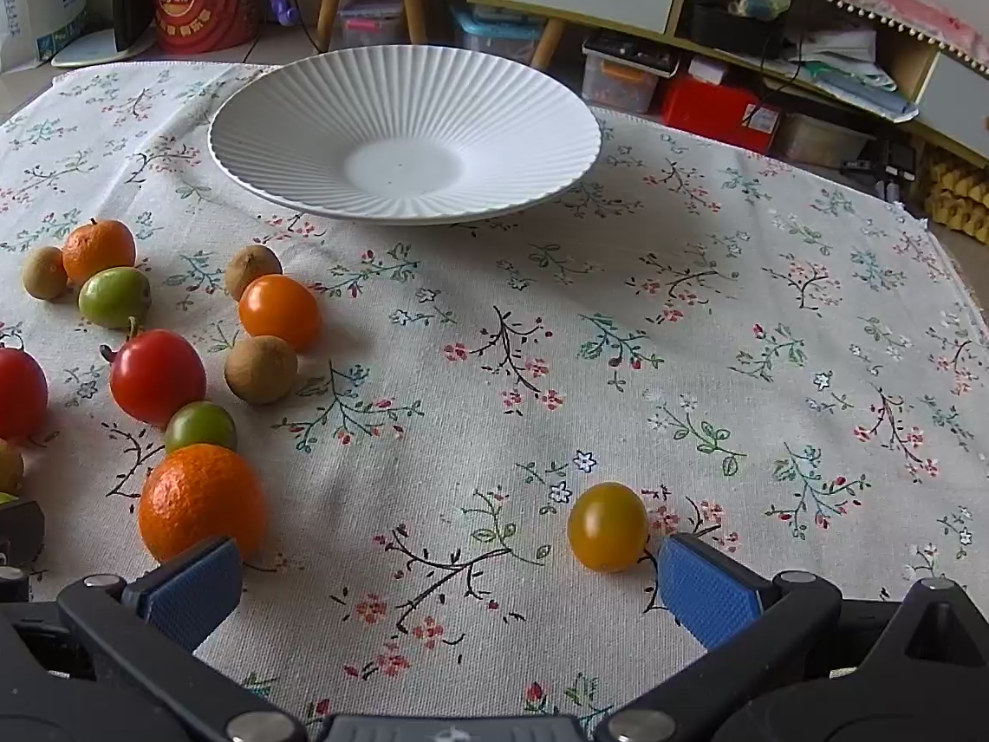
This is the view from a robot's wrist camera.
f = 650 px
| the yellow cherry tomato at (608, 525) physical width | 2.8 centimetres |
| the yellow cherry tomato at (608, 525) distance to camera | 20.8 centimetres |
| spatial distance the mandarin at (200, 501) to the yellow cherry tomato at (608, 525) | 13.0 centimetres |
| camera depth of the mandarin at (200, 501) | 17.8 centimetres |
